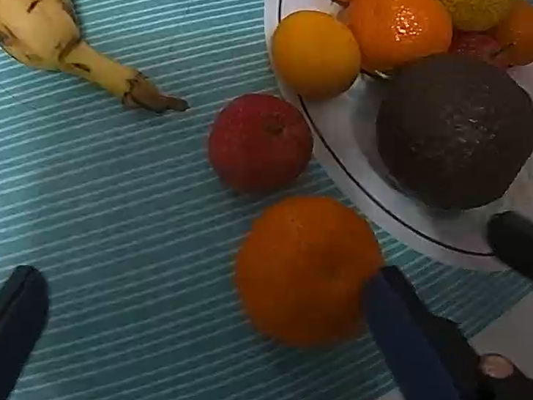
(1) Slicing the image top to bottom at a point between the round orange fruit at column 304, row 262 and the banana, would the banana be in the right or left half?
Solution: left
(2) To stop the round orange fruit at column 304, row 262 from being pushed sideways into the banana, which side of the round orange fruit at column 304, row 262 should a stopper go on, left or right, as the camera sees it?
Solution: left
(3) If a gradient fades the image to black at its top edge, which of the round orange fruit at column 304, row 262 or the small red fruit at column 260, row 140 would be dimmed more?
Solution: the small red fruit
